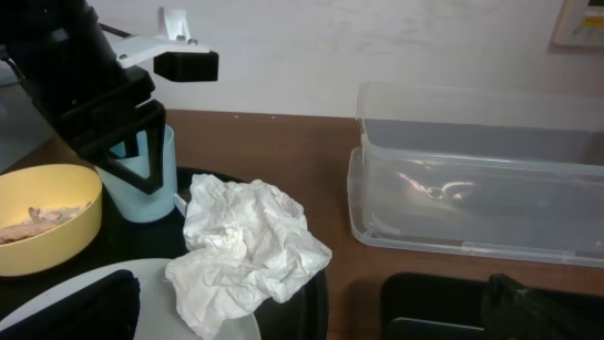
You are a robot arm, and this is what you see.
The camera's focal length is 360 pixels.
Question: Relative to where the hand is now, is the round black tray at pixel (x=293, y=320) left or right?
Answer: left

Question: Should you shift left or right to be lined up with the light-blue cup at pixel (x=142, y=207)?
Answer: left

Question: By how much should the gripper move forward to bring its tips level with the yellow bowl at pixel (x=49, y=186), in centimetres? Number only.
Answer: 24.4

Question: hmm, the yellow bowl at pixel (x=49, y=186)... left of my hand or right?
Answer: left

